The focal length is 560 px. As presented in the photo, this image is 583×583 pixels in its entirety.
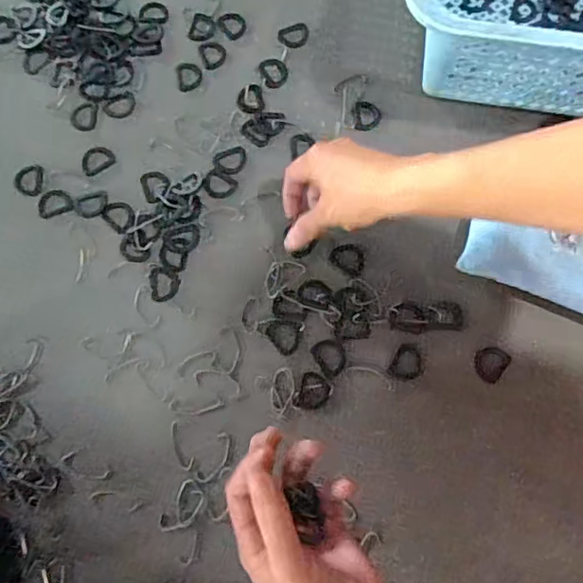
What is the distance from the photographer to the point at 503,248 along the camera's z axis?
0.44 metres

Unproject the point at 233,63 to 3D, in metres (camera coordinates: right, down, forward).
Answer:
(-0.055, -0.215, 0.524)

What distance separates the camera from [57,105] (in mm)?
514

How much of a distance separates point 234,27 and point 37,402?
1.259ft

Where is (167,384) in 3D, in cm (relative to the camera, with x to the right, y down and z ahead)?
(-9.8, 7.4, 43.9)

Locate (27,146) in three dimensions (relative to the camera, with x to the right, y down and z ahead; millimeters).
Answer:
(-238, -131, 500)

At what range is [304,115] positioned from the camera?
508 mm

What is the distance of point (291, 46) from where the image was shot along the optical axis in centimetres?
53.1

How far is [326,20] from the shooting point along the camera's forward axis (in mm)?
547

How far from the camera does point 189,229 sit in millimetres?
476

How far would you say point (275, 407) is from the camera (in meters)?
0.43

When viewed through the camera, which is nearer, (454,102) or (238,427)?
(238,427)

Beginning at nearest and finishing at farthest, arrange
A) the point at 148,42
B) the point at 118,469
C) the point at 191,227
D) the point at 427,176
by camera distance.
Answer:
the point at 427,176 → the point at 118,469 → the point at 191,227 → the point at 148,42

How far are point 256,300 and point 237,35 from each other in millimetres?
265

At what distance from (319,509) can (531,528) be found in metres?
0.17

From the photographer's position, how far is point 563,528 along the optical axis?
0.41 meters

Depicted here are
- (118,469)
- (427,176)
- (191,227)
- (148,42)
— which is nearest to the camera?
(427,176)

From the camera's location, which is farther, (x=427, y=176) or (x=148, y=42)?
(x=148, y=42)

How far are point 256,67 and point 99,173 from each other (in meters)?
0.17

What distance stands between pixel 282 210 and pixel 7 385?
0.863 ft

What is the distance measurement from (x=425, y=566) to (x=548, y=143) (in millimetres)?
297

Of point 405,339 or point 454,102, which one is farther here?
point 454,102

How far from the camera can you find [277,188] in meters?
0.49
